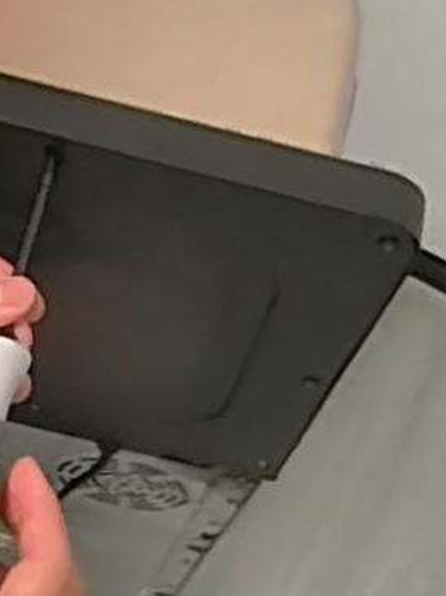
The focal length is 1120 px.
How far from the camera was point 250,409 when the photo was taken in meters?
0.663

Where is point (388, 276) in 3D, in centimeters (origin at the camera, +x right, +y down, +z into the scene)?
(7.5, -0.9, 52.6)

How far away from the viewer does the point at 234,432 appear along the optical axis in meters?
0.687

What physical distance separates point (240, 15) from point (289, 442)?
0.266 metres

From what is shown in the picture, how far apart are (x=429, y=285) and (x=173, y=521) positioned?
915 mm

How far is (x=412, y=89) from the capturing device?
1452 millimetres

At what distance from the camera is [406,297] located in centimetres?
174.0

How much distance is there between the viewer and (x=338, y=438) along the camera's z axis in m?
1.648

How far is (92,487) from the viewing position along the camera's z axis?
842mm

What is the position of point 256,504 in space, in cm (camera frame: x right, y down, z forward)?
(5.0, 29.8, 160.1)

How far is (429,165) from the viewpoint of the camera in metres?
1.474

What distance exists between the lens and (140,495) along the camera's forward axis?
2.771 feet

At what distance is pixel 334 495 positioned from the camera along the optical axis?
1.605 m

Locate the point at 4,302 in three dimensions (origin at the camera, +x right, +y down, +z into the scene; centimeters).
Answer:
(-8.7, 0.1, 44.0)
